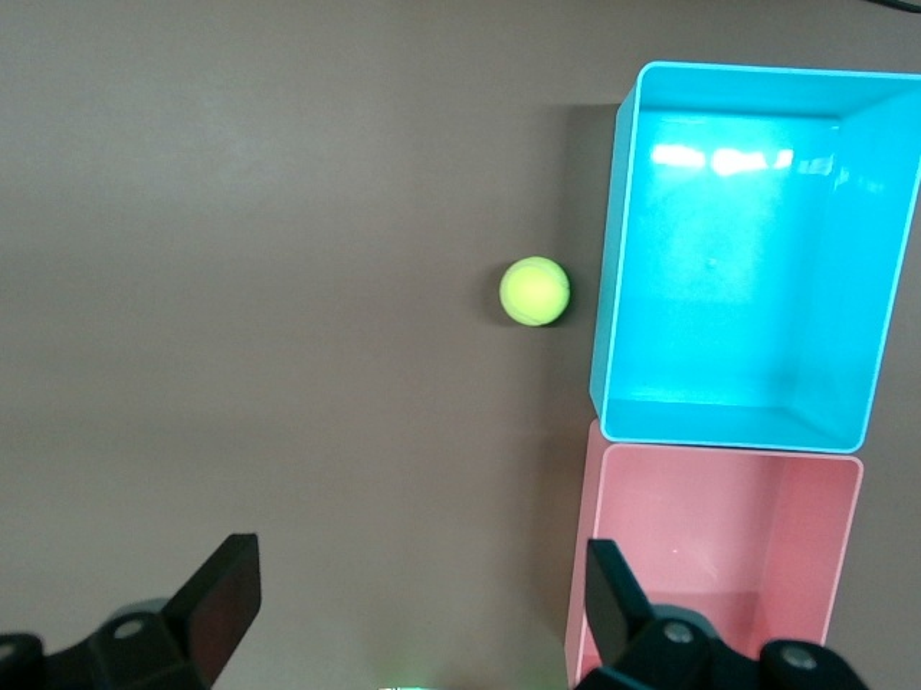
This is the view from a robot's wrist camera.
<question>Is the tennis ball at (536, 283) right of the gripper or left of it? Answer in a sentence.</question>
<answer>Relative to the gripper, the tennis ball at (536, 283) is on the right.</answer>
<question>What is the projected distance from the fingertips to the tennis ball at (536, 283) along the approach direction? No need to be exact. Answer in a sentence.</question>
<answer>Looking down the gripper's axis, the fingertips are behind the tennis ball at (536, 283) by 0.37 m.</answer>
<question>Would the jaws have to travel up or down in the wrist-cam image to be aimed directly at the tennis ball at (536, 283)? Answer in a sentence.</question>
<answer>In the wrist camera image, pointing straight at the tennis ball at (536, 283) requires the gripper to move up.</answer>
